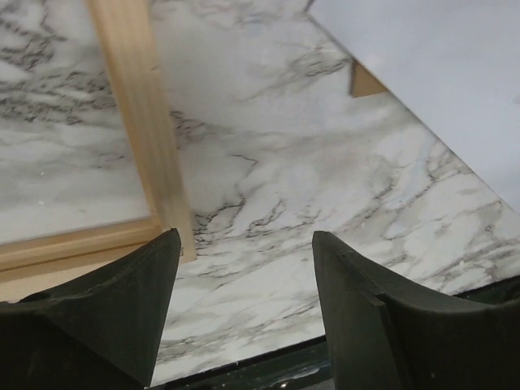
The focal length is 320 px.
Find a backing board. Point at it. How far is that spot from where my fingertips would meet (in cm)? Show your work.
Where the fingertips would meet: pixel (248, 239), depth: about 14.9 cm
Backing board: pixel (364, 81), depth: about 15.5 cm
Ahead = object depth - fingertip depth = 15.5 - 14.9 = 0.6 cm
Right of the fingertips: about 5.6 cm
Down from the fingertips: about -7.6 cm
Total distance = sqrt(ahead^2 + right^2 + down^2) = sqrt(0.6^2 + 5.6^2 + (-7.6)^2) = 9.5 cm
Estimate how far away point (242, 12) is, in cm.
12.3
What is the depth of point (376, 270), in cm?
9.4
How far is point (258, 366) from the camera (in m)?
0.357
